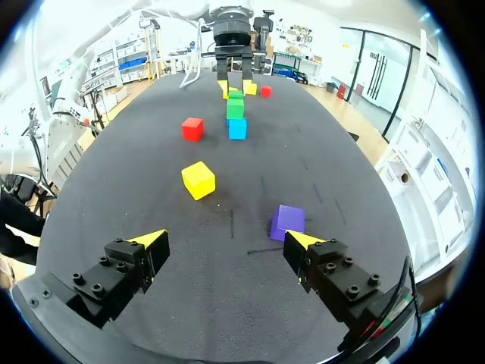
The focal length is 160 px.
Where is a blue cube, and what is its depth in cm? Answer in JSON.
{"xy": [238, 125], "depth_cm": 26.7}
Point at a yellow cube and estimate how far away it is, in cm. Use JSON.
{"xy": [199, 180], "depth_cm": 18.0}
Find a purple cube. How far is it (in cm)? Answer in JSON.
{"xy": [289, 218], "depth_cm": 15.1}
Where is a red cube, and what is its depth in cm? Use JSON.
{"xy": [192, 127], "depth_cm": 25.8}
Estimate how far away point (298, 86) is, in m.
0.574
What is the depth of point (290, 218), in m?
0.151
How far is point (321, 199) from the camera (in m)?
0.203
